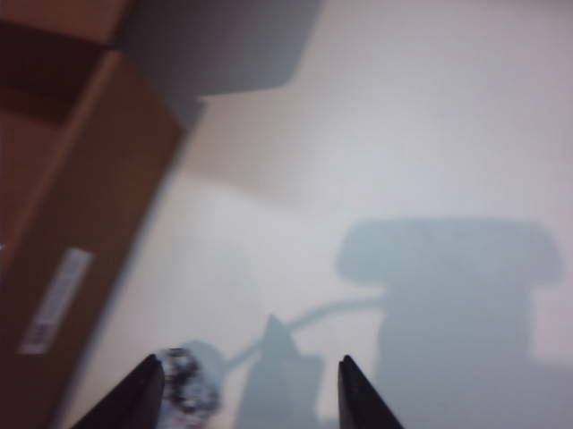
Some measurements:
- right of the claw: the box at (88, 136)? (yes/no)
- no
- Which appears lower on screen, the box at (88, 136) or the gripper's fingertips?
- the gripper's fingertips
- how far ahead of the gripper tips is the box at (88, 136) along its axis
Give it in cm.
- ~8.3 cm
